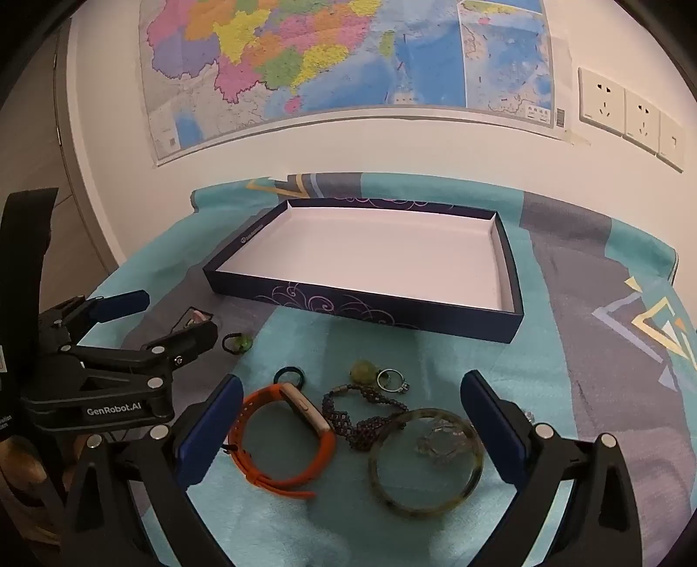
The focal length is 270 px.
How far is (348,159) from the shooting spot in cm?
39.4

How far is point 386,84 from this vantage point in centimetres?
29.2

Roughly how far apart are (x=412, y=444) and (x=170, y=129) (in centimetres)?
78.2

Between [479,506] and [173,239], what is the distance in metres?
0.560

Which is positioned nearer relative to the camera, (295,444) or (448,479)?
(448,479)

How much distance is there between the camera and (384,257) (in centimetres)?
27.8

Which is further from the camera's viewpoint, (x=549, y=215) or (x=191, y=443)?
(x=549, y=215)

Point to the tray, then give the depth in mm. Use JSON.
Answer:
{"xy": [366, 305], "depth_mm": 200}

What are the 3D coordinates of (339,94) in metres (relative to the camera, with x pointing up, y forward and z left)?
(0.322, 0.324, 0.017)

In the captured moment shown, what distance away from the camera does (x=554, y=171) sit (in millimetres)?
272

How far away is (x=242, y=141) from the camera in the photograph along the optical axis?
0.432 m

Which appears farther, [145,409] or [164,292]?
[164,292]

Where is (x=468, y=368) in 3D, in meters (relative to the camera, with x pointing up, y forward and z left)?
(-0.047, 0.169, -0.083)

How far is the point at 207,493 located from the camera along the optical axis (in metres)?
0.115

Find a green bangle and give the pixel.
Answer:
(427, 462)

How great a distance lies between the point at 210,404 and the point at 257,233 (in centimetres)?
28.4

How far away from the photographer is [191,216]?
1.646 ft

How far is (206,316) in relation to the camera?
240 millimetres

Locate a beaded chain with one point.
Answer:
(362,421)

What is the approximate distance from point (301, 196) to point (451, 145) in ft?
0.885

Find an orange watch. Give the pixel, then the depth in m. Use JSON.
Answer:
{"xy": [288, 441], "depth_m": 0.145}
